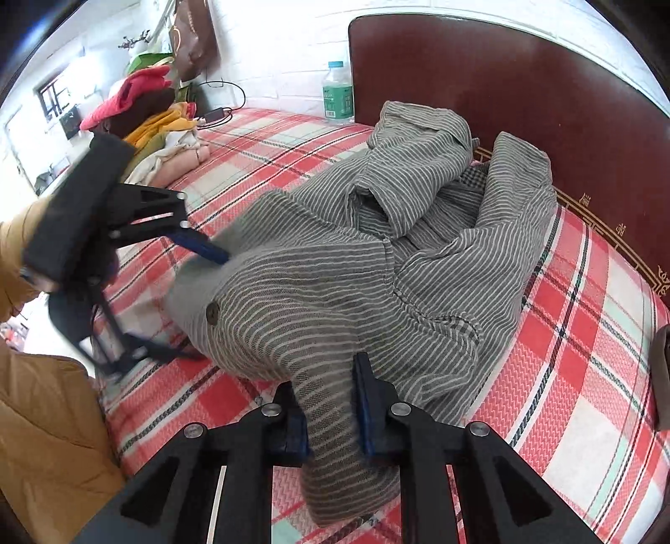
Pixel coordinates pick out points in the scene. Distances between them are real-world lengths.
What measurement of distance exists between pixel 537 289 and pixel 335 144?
1.195 feet

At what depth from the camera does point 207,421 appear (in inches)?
5.90

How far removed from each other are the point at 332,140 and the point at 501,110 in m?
0.289

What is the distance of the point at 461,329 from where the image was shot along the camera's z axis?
13.8 centimetres

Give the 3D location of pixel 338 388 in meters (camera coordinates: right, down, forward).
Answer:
(0.002, 0.036, 0.090)

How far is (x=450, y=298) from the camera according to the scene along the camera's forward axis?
0.505ft

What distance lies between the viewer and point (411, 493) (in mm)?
44

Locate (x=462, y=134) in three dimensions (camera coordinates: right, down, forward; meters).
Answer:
(0.132, -0.160, 0.208)

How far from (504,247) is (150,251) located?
0.381m

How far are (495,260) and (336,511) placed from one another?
17.3cm

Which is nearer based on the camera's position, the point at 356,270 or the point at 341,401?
the point at 341,401

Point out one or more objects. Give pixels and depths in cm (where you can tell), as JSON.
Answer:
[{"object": "red plaid bed sheet", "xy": [586, 376]}, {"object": "grey striped shirt", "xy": [377, 272], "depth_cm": 15.9}, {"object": "dark red headboard", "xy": [523, 84]}, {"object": "plastic bottle", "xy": [337, 92], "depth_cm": 41.1}]

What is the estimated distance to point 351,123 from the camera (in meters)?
0.452

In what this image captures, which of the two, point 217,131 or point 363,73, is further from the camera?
point 217,131

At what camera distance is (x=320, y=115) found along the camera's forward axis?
0.546 m

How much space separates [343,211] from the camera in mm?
183

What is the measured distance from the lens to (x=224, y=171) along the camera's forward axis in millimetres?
374

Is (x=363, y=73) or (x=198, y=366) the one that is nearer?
(x=198, y=366)
